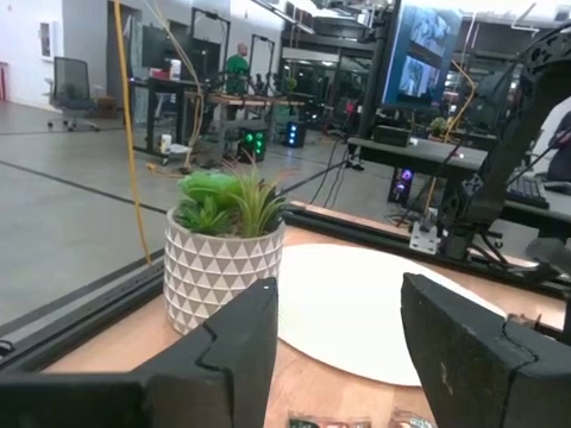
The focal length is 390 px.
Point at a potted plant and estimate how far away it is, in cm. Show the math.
Pixel: (224, 233)
Edge pixels: (165, 250), (281, 250)
Span in the image = 281 - 165 = 116 px
True span: about 12.1 cm
Distance from the camera = focal length * true span / span in the image = 390 * 12.1 / 116 = 40.7 cm
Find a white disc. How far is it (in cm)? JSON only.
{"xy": [340, 281], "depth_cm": 60.8}
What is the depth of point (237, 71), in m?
4.850
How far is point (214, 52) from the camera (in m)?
4.826
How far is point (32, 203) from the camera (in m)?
2.820
